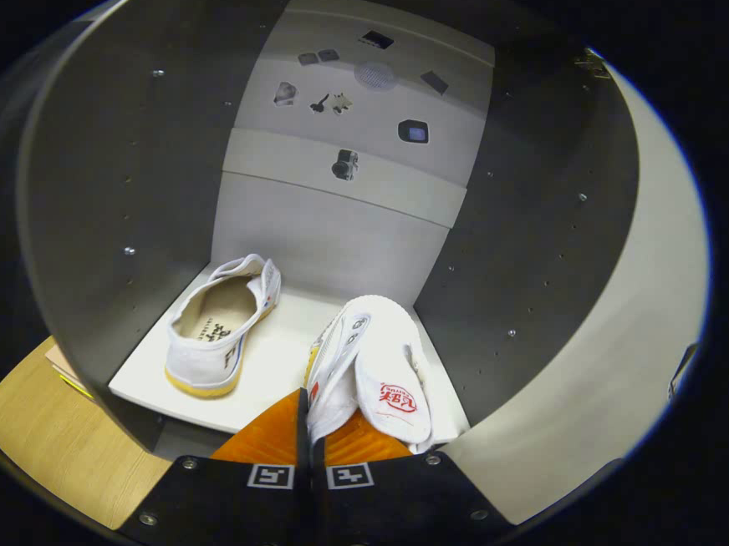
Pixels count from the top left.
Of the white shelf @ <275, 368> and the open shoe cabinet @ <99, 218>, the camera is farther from the white shelf.
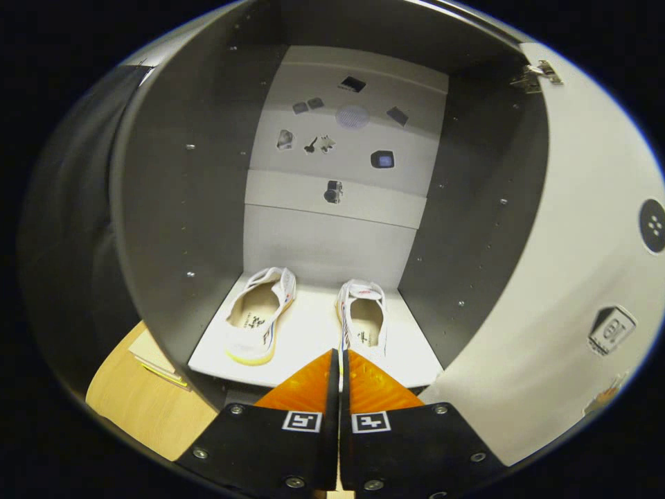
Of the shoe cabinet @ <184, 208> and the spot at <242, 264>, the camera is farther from the spot at <242, 264>.
